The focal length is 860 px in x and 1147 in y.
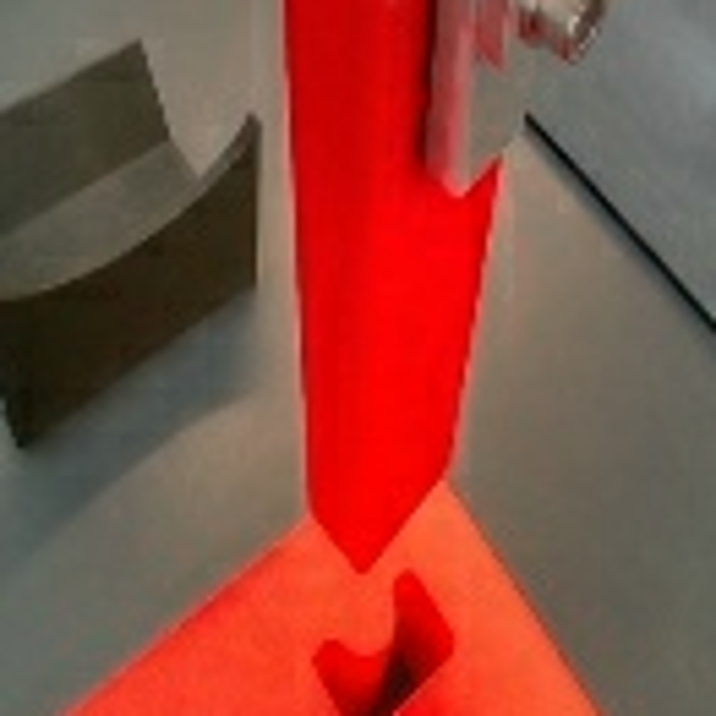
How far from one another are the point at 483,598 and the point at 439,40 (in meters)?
0.194

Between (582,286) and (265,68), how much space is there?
0.630ft

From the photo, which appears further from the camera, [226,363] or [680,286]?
[680,286]

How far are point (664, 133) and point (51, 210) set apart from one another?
30.1cm

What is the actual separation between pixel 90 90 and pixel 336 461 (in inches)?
9.95

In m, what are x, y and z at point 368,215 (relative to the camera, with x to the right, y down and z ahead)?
(0.002, -0.018, 0.143)

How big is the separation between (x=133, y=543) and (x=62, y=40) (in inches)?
9.10

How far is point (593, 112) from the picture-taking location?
1.463 ft

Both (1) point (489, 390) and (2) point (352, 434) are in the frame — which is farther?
(1) point (489, 390)

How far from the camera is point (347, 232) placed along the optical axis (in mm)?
149

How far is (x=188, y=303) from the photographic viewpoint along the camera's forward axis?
374 mm

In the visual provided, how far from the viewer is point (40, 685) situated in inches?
12.26

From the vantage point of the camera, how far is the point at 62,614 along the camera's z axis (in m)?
0.323

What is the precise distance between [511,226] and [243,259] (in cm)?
13.9

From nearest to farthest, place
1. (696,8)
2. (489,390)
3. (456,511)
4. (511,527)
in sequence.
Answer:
(456,511), (511,527), (489,390), (696,8)

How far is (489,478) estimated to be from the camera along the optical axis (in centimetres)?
36.8

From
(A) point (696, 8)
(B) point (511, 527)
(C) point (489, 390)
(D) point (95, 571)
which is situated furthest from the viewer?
(A) point (696, 8)

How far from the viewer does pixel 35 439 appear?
1.159ft

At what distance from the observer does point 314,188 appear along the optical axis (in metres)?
0.147

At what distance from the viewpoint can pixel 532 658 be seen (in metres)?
0.282

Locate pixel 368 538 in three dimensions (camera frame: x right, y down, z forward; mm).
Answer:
(3, 36, 233)

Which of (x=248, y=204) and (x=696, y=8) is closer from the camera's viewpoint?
(x=248, y=204)

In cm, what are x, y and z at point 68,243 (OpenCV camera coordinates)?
(-13.3, -4.0, 39.1)
